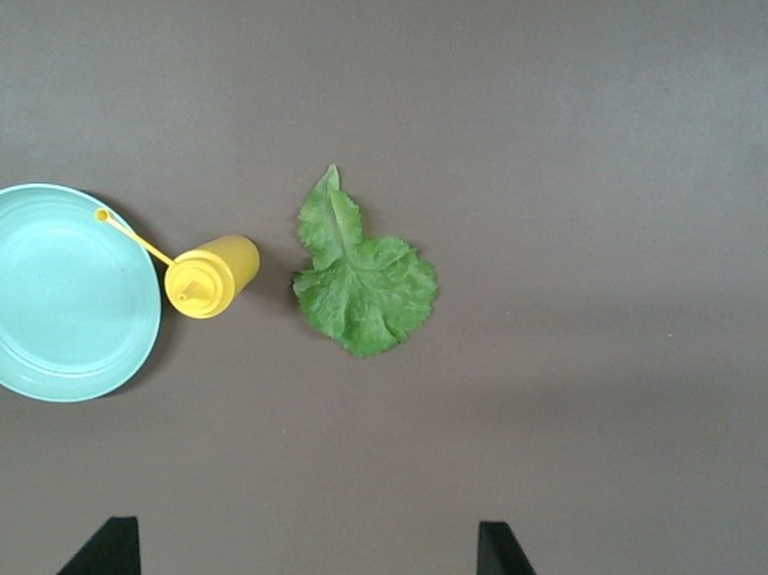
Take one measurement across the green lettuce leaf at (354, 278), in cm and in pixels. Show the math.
Physical span ≈ 14.4 cm
Edges: (298, 220), (409, 334)
Span in the image = sqrt((409 - 298)^2 + (334 - 220)^2) = 159 px
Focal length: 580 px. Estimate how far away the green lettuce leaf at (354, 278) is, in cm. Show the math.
Depth = focal length * physical span / span in the image = 580 * 14.4 / 159 = 52.5 cm
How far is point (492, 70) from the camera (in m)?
0.492
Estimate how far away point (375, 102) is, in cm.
49.8
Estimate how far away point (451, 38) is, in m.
0.486
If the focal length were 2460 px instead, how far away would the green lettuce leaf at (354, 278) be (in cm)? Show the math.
Depth = focal length * physical span / span in the image = 2460 * 14.4 / 159 = 222.8 cm
